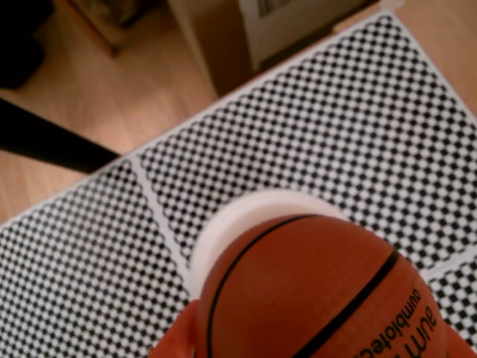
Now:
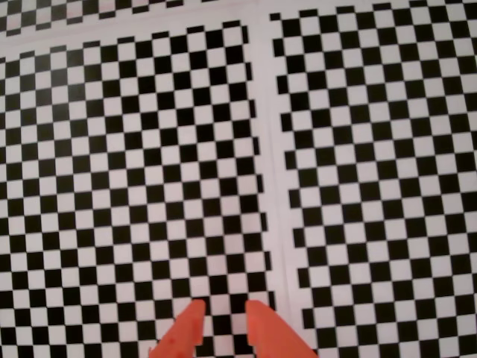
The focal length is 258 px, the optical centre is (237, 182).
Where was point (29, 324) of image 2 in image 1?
out of view
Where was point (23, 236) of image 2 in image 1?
out of view
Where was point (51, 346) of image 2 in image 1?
out of view
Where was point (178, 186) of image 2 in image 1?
out of view
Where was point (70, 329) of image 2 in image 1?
out of view
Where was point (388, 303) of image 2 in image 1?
out of view
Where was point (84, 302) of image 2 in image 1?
out of view
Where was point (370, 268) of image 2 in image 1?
out of view
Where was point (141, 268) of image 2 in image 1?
out of view
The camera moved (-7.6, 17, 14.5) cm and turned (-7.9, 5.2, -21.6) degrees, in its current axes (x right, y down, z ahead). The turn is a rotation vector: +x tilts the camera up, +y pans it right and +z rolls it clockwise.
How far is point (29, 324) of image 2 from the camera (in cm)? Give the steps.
Match in image 1: out of view, so can't triangulate
Depth by eye ≈ 10.2 cm
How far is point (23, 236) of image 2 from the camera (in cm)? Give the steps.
Match in image 1: out of view, so can't triangulate
Depth by eye ≈ 10.3 cm
